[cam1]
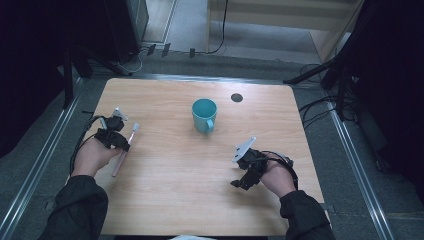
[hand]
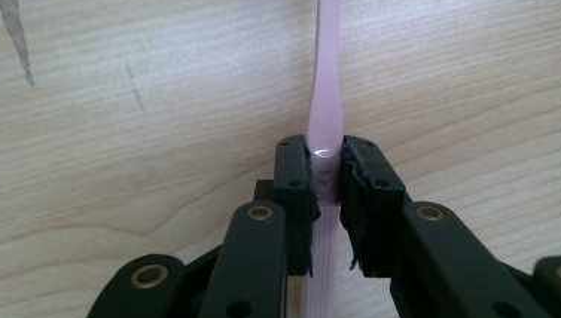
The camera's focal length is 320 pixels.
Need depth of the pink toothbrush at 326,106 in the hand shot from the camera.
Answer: 9.2 cm
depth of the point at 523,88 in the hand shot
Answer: 12.6 cm
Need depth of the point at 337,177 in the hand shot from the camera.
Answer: 9.6 cm
